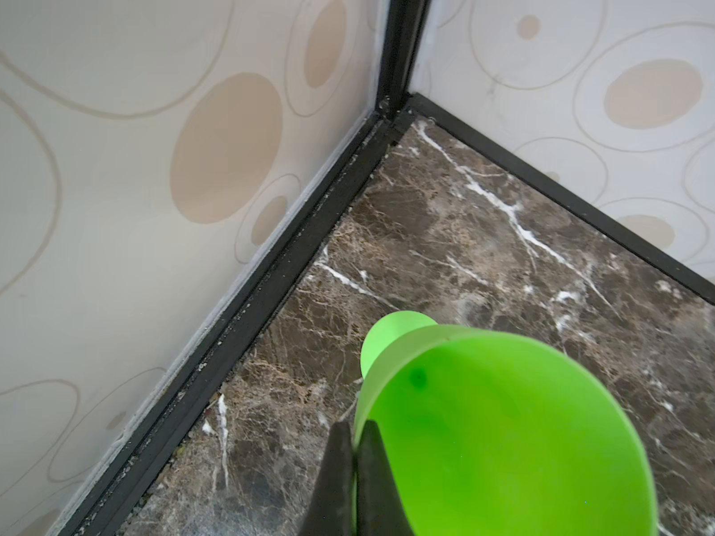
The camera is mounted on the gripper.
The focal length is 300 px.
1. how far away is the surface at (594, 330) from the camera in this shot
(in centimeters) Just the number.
29.8
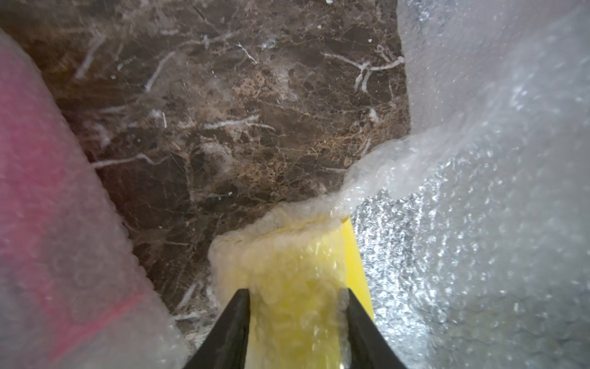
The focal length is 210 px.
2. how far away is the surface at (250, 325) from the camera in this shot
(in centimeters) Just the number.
8.9
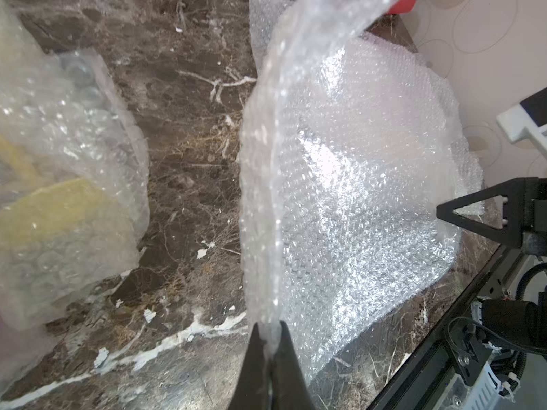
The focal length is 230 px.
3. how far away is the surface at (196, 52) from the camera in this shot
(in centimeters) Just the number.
27.7
